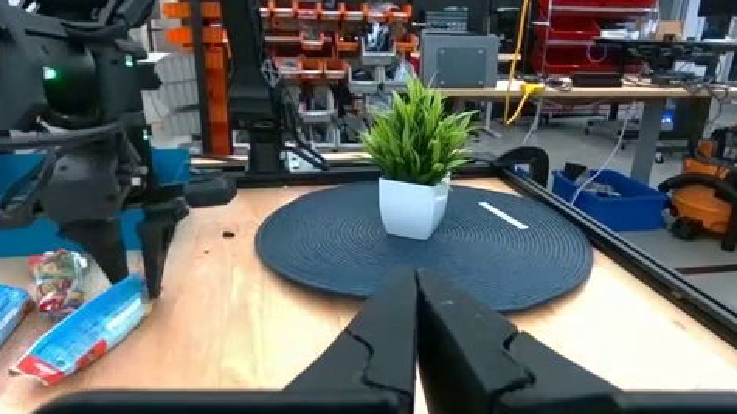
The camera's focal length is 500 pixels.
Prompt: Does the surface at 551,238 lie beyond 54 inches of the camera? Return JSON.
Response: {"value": false}

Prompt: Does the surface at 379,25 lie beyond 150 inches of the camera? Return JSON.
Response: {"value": false}

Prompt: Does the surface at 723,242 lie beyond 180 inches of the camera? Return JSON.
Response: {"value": false}

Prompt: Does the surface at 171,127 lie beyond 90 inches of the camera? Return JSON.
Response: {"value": true}

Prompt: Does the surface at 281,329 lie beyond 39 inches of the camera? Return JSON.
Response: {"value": false}

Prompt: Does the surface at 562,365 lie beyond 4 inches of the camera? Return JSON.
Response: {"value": false}

